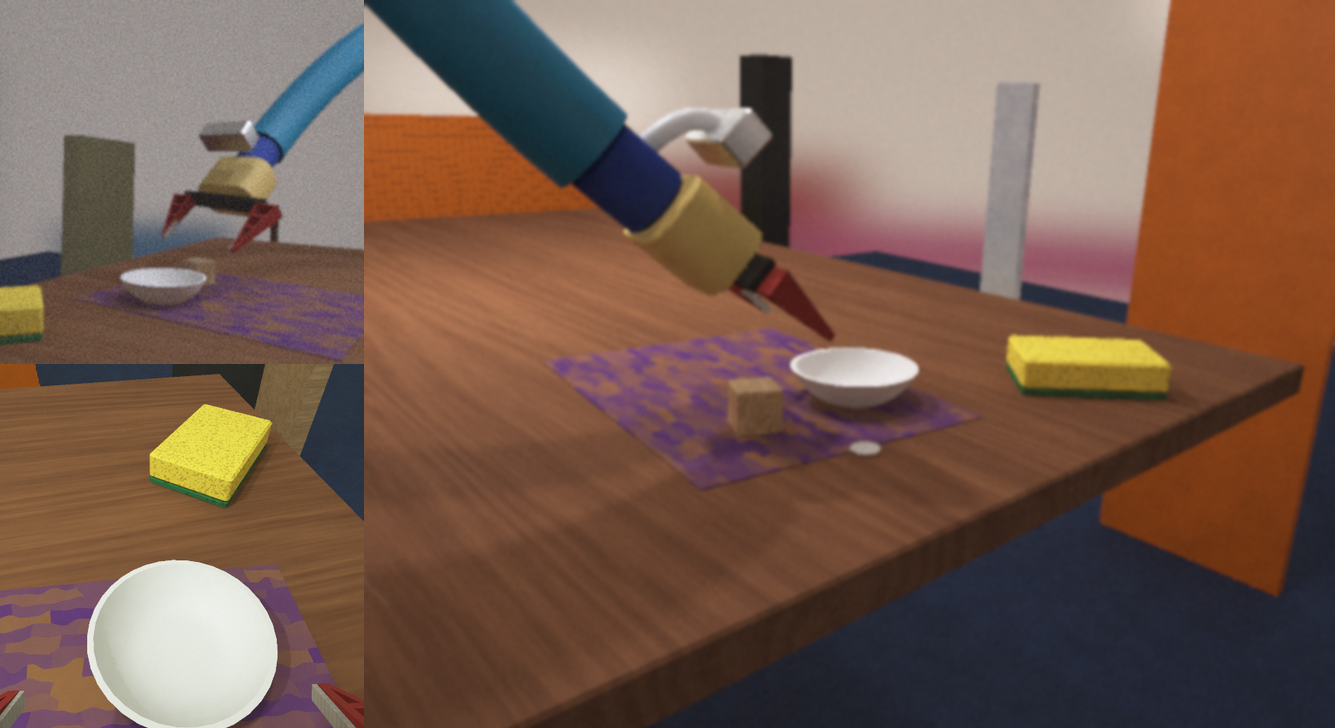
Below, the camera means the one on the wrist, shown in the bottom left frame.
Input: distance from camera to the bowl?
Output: 182 millimeters
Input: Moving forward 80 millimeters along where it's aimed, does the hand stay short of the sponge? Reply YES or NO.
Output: YES
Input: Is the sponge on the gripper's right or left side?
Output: right
